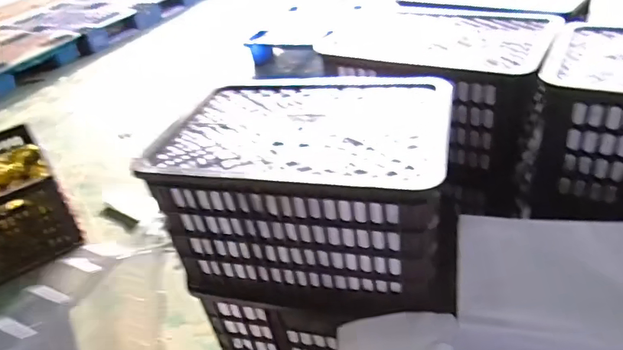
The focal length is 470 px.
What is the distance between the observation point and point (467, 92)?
38.55 inches

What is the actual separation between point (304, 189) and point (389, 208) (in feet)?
0.423

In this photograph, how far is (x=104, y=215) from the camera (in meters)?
1.639

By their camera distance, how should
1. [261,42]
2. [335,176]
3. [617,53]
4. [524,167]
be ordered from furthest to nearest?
[261,42], [524,167], [617,53], [335,176]

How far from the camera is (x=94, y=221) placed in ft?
5.303

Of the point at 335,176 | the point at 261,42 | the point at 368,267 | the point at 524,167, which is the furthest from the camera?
the point at 261,42

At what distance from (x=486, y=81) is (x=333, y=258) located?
487 mm

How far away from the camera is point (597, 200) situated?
0.902 metres

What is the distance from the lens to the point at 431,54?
1.057 m

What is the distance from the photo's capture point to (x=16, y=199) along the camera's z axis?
141.4 centimetres

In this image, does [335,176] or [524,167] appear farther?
[524,167]

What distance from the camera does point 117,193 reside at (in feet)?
5.882

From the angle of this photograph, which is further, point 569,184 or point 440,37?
point 440,37

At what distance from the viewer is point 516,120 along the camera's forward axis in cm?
101.9

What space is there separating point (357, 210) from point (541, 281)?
0.416 meters

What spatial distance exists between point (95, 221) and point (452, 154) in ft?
3.948

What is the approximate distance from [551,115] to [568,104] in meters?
0.043

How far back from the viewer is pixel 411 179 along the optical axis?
645 millimetres

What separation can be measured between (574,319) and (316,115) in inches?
23.48

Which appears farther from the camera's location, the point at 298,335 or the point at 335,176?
the point at 298,335

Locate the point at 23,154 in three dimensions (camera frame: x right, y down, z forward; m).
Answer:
(-0.950, -0.069, 1.569)

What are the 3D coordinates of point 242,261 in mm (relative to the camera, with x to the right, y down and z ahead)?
(-124, 155, 842)

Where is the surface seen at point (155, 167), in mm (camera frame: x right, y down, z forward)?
(-253, -13, 761)
